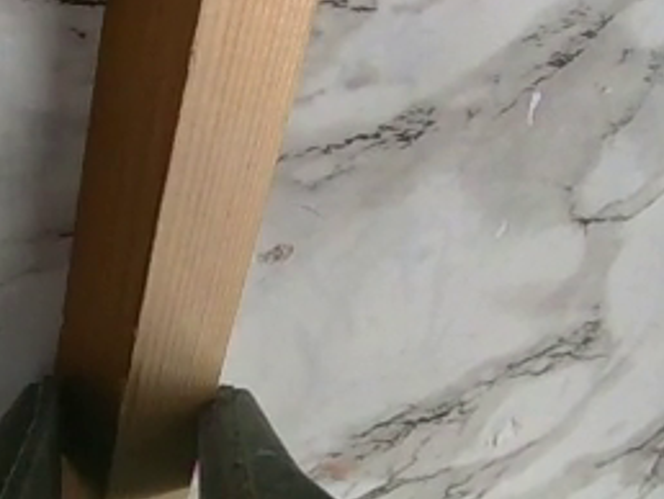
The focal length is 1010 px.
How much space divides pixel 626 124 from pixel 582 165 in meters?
0.011

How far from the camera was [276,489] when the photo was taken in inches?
3.90

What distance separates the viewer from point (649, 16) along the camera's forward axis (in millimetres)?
179

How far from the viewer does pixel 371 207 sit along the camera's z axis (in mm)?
165

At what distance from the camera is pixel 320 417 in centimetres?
19.3

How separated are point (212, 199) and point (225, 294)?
0.015 meters

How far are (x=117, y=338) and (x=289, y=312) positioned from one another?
4.7 cm

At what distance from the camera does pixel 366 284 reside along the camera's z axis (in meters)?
0.177

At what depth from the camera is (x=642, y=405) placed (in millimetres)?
278

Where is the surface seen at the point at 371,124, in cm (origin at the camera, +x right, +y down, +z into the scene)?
(0.5, -1.9, 15.4)

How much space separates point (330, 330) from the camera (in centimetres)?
17.9

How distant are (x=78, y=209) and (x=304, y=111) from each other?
0.036 m

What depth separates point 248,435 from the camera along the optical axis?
116 millimetres

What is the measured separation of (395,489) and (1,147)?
139 mm

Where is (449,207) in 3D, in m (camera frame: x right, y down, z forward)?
(0.019, -0.007, 0.177)

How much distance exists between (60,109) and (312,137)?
0.041m

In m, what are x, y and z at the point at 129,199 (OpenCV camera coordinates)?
(-0.024, -0.006, 0.119)

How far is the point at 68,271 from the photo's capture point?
0.136 metres
